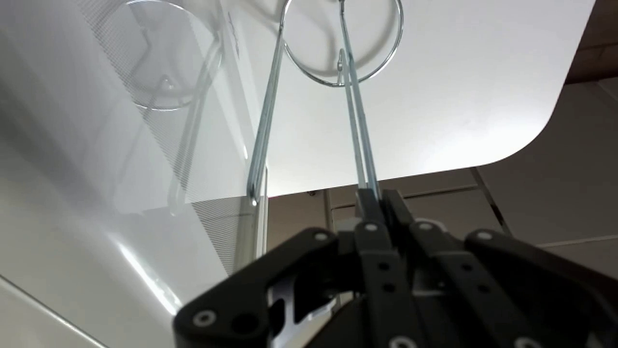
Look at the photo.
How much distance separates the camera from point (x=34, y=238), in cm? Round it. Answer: 10 cm
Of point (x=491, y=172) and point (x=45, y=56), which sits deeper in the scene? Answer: point (x=491, y=172)
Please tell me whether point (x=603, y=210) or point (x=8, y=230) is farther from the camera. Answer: point (x=603, y=210)
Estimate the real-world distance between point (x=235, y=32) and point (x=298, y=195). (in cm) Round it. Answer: 69 cm
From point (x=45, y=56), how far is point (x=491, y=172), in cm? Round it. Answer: 103 cm
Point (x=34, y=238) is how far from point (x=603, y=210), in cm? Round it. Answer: 106 cm
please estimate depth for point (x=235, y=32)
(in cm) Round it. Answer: 36 cm
